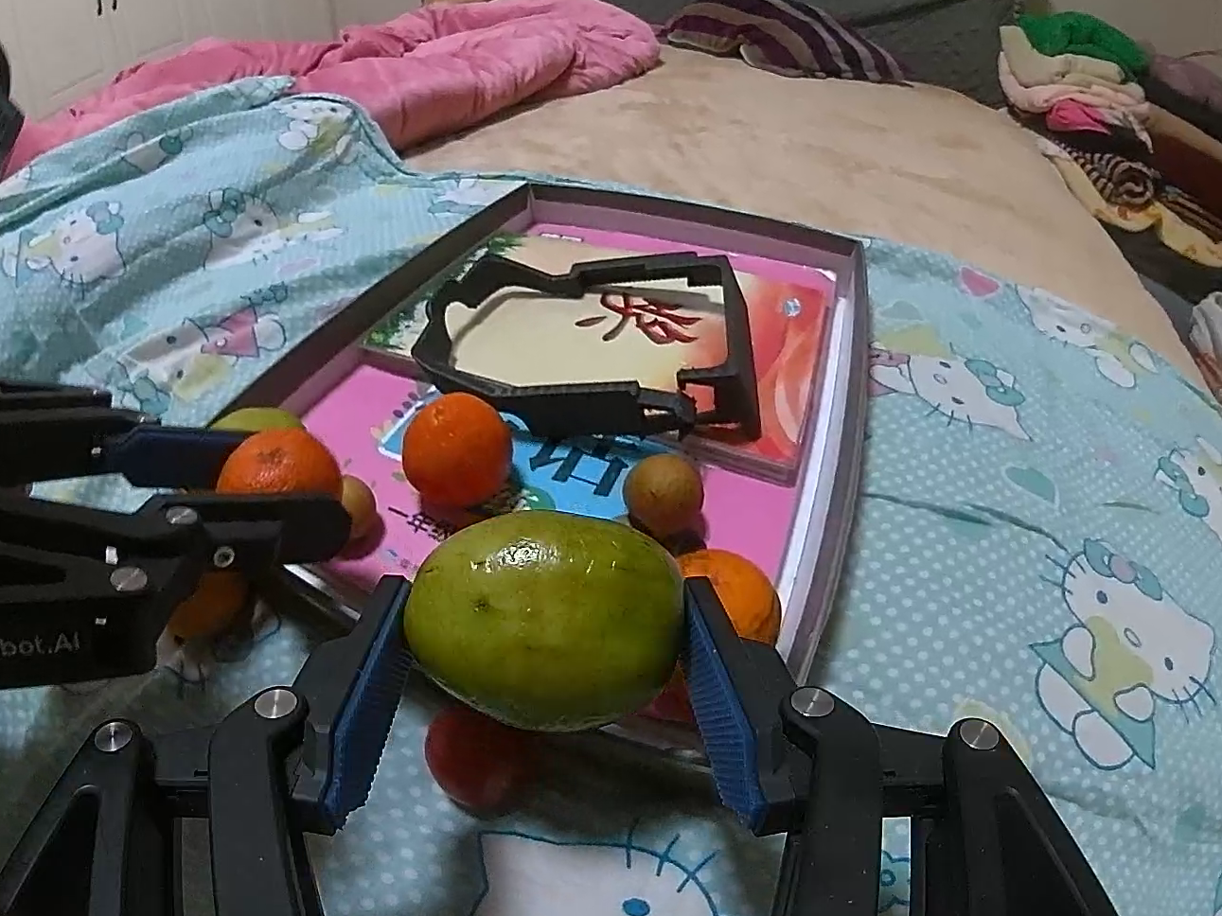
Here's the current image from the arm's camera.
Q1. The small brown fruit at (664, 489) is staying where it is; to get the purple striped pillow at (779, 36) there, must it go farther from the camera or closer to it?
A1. Closer.

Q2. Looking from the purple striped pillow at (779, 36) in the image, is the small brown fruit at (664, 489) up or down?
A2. Down.

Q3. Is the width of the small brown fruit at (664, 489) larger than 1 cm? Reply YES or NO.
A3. YES.

